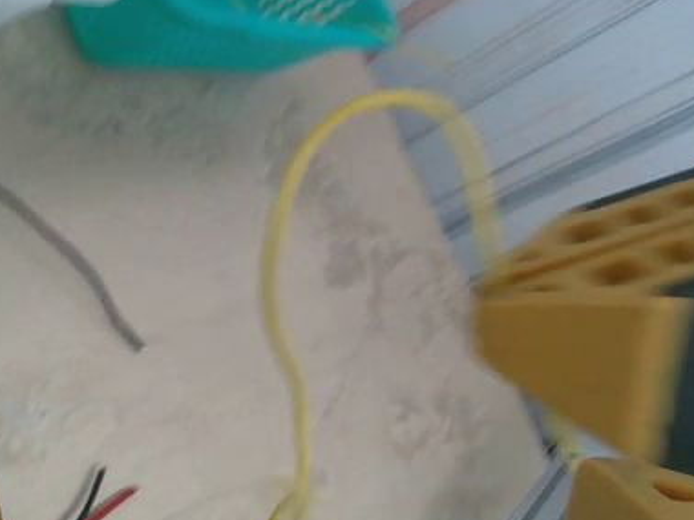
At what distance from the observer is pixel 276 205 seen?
1.735ft

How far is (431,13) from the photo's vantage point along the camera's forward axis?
0.77 metres

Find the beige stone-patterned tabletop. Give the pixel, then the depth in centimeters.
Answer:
[187, 132], 48.1 centimeters

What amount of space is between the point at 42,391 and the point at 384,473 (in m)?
0.26

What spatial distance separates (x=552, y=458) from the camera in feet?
2.39

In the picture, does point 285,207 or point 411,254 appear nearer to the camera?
point 285,207

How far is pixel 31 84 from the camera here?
0.39m

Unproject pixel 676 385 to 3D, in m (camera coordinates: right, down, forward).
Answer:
(0.059, 0.023, 0.136)

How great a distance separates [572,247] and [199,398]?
0.950 feet

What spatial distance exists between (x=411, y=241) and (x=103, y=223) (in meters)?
0.34

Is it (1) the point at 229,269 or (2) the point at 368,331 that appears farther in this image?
(2) the point at 368,331

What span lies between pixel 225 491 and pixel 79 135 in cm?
22.1

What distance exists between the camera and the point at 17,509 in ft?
0.98

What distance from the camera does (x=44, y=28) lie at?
413mm

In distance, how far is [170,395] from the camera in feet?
1.27

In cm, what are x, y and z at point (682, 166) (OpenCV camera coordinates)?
(30.3, -8.5, 67.8)

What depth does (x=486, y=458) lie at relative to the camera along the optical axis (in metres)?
0.62

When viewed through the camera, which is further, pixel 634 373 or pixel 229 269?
pixel 229 269
